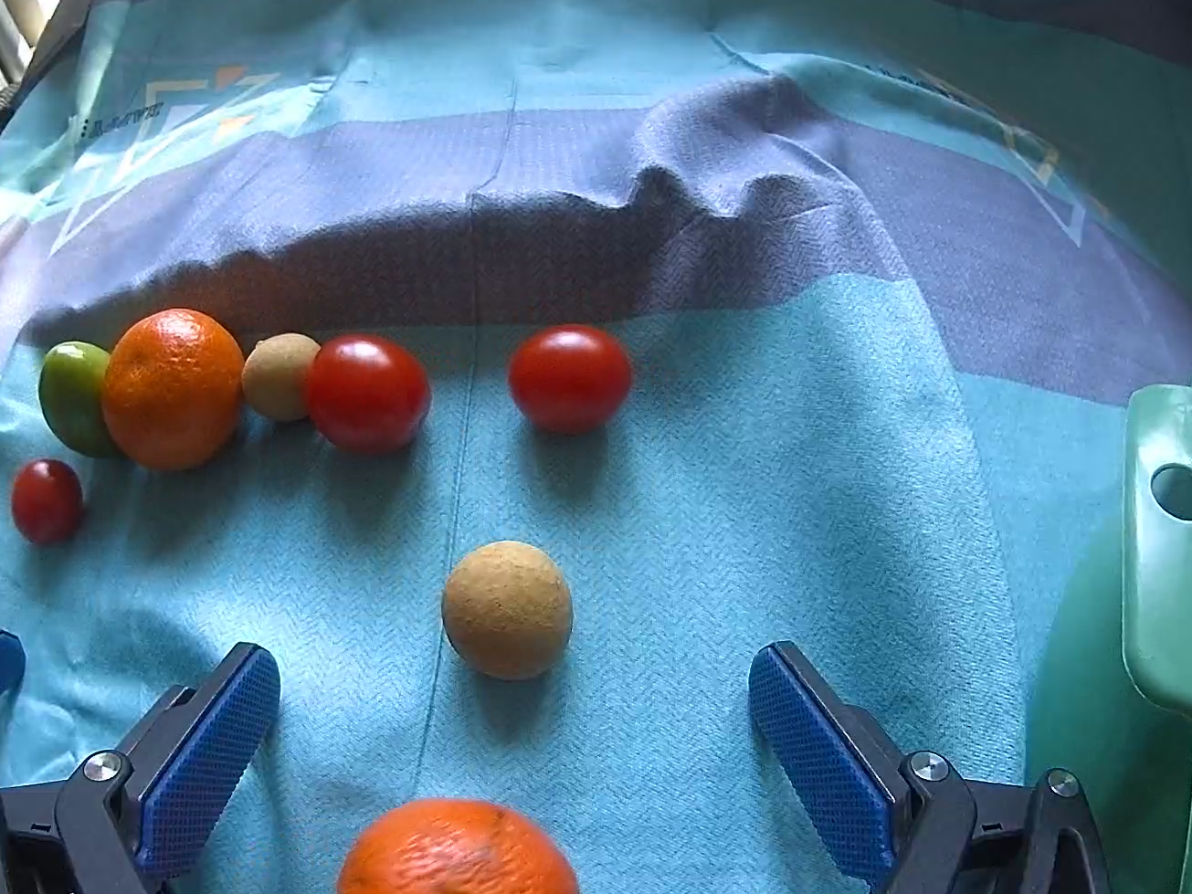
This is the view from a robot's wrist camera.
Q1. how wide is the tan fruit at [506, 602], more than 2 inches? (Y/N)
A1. N

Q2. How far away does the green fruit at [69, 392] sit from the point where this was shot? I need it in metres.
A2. Roughly 0.129 metres

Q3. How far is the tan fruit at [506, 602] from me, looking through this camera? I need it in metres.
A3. Roughly 0.103 metres

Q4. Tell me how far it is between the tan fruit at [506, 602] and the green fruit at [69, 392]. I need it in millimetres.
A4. Roughly 145 millimetres

